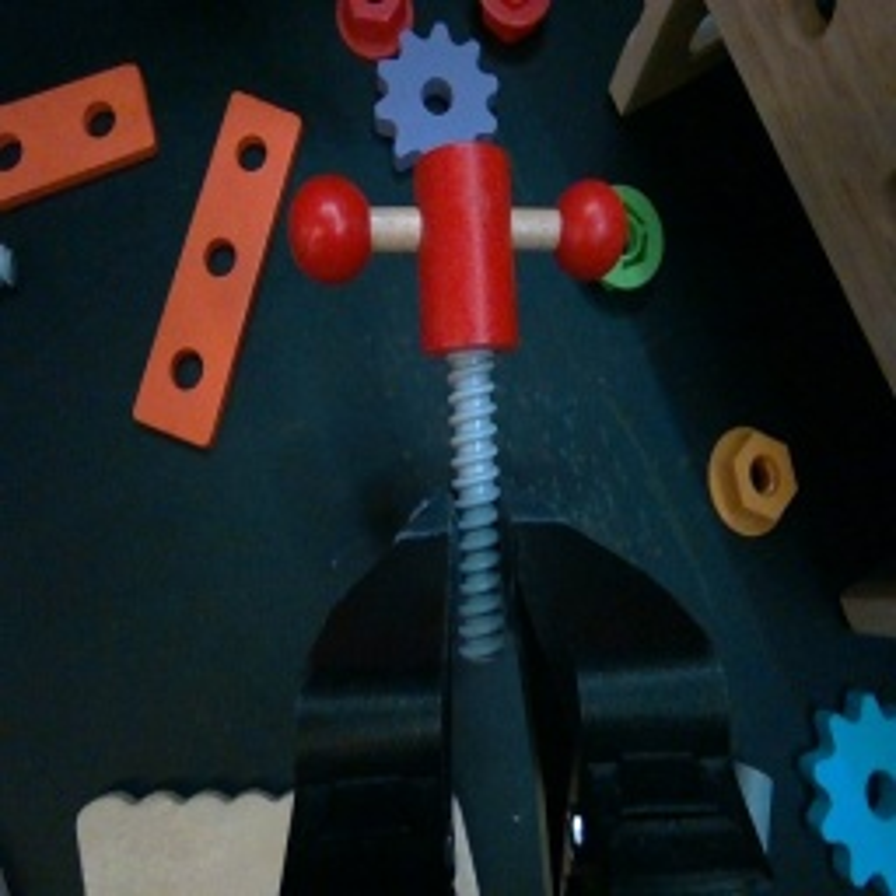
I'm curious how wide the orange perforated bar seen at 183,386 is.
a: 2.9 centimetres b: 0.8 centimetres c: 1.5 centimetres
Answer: a
